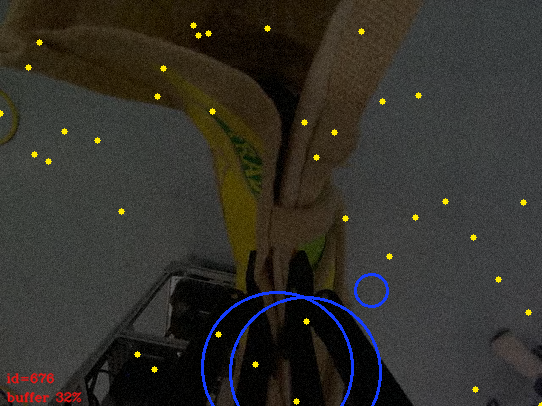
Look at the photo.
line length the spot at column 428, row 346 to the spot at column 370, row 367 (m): 1.074
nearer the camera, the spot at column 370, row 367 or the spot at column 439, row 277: spot at column 370, row 367
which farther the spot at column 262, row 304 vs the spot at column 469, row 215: spot at column 469, row 215
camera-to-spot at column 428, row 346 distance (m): 0.825
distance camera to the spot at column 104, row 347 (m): 0.362
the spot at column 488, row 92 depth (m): 0.543
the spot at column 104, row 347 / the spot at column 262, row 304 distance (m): 0.438
